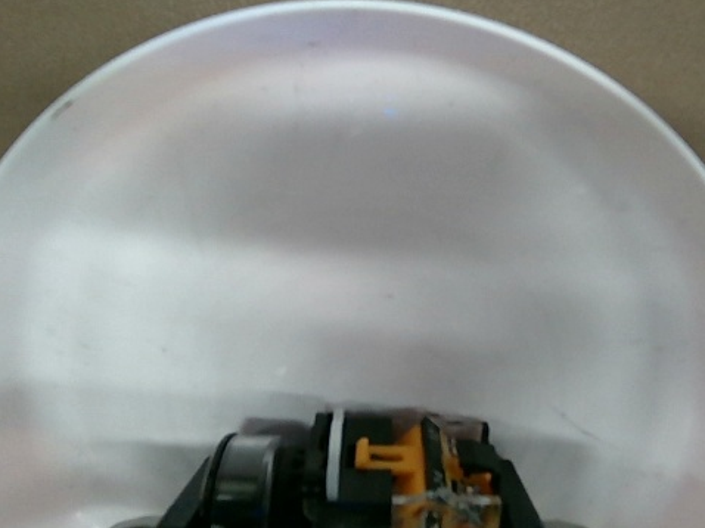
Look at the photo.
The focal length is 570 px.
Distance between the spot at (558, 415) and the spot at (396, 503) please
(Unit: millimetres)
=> 50 mm
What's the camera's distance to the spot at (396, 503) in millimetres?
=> 118 mm
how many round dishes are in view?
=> just one
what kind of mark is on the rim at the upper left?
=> a small dark smudge
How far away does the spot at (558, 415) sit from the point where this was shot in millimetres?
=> 140 mm
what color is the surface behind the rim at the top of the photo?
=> it's a brownish tan.
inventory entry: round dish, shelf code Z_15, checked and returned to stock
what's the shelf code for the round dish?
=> Z_15
